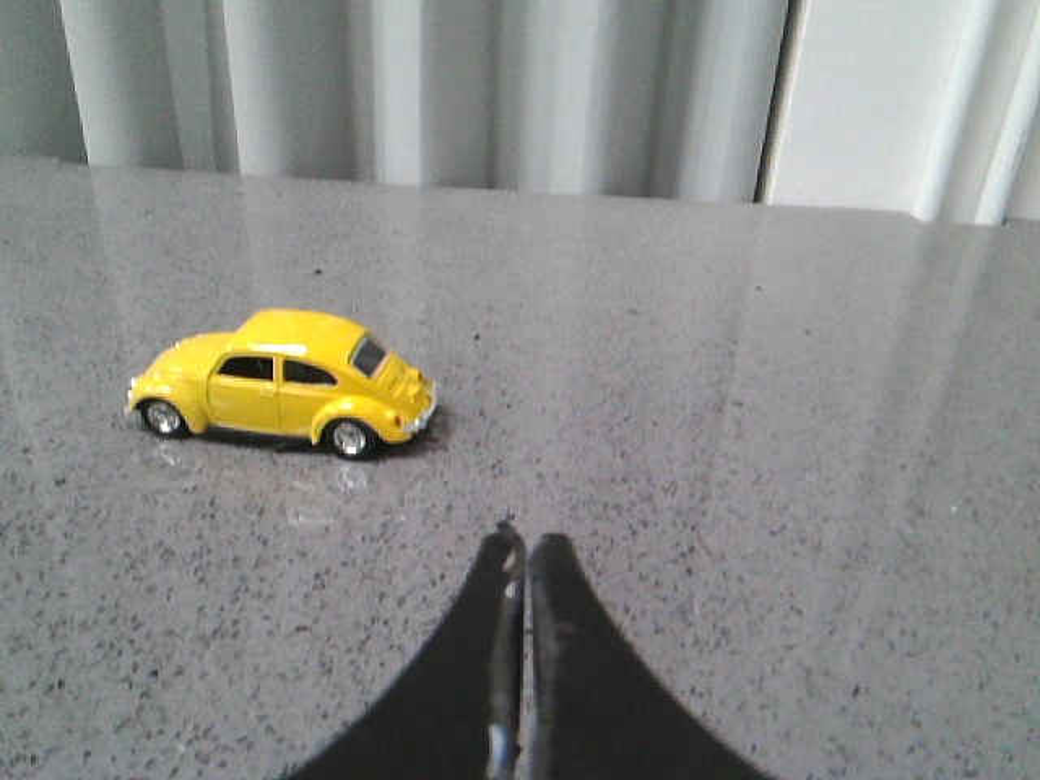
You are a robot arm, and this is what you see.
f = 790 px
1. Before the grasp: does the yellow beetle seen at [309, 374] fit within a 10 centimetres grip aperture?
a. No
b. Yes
b
